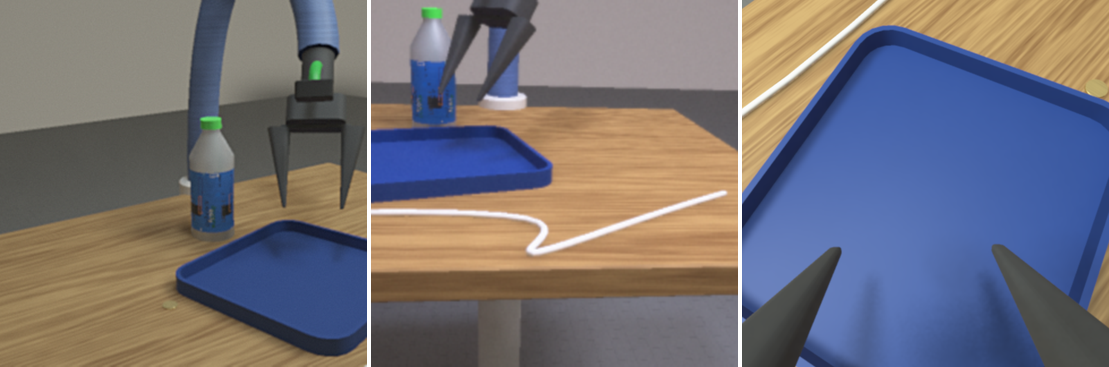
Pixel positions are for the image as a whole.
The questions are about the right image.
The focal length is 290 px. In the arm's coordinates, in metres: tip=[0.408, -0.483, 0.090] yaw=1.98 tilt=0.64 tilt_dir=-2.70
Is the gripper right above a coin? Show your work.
Coin: at (1096, 88)
Where the gripper would land if lowered vertically: (919, 264)
Gap right in the image ~ 0.152 m
Gap up in the image ~ 0.140 m
Image right, in the arm's axes = (cos(yaw), sin(yaw)) = (cos(1.98), sin(1.98)) = (-0.398, 0.917)
Image up, in the arm's axes = (-sin(yaw), cos(yaw)) = (-0.917, -0.398)
Move = gap right * image right + gap up * image up = 0.152 * (-0.398, 0.917) + 0.140 * (-0.917, -0.398) = (-0.189, 0.084) m
Goal = tip + move = (0.408, -0.483) + (-0.189, 0.084) = (0.219, -0.399) m
Length of the move = sqrt((-0.189)**2 + 0.084**2) = 0.207 m
Lined up (within 0.02 m)? 0.207 >= 0.02, so no
